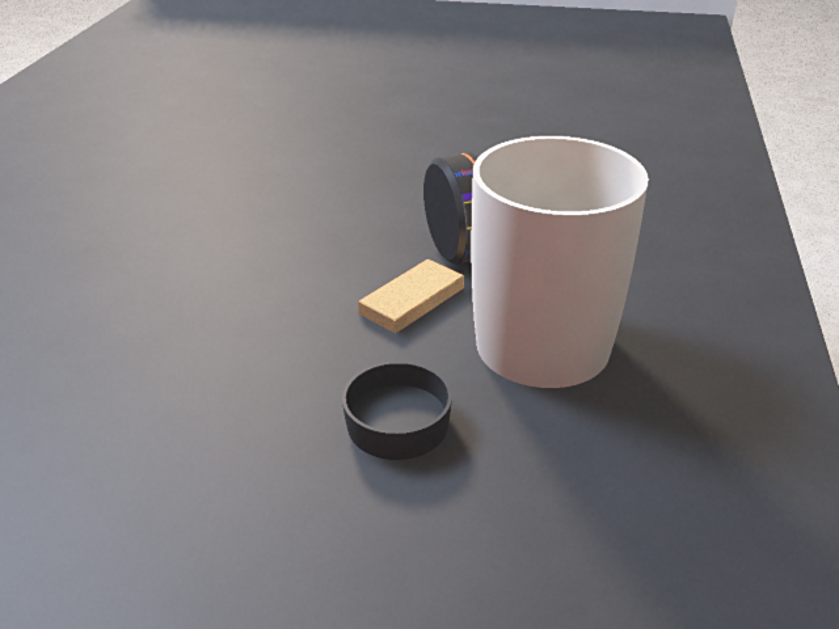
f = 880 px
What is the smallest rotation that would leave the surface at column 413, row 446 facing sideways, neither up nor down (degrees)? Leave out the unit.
5

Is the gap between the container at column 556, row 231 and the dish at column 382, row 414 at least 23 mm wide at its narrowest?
Yes.

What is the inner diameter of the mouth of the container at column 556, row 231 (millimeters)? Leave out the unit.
100

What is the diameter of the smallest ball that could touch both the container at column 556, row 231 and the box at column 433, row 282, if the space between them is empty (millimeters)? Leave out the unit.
39

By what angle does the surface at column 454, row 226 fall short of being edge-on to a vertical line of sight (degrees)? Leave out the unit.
1

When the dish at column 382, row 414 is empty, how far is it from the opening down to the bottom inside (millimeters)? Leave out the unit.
18

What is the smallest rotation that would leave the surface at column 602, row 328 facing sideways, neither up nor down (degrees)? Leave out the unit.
4

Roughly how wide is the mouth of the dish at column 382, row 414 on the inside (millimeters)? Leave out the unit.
64

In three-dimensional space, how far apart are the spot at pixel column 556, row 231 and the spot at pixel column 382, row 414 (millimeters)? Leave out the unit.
160

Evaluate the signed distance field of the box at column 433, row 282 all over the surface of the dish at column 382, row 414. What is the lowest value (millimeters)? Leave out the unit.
61

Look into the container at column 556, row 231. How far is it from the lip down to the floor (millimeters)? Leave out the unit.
131

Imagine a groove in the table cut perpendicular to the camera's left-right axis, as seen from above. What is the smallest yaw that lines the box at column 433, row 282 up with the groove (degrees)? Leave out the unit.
42

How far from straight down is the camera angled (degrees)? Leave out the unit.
54

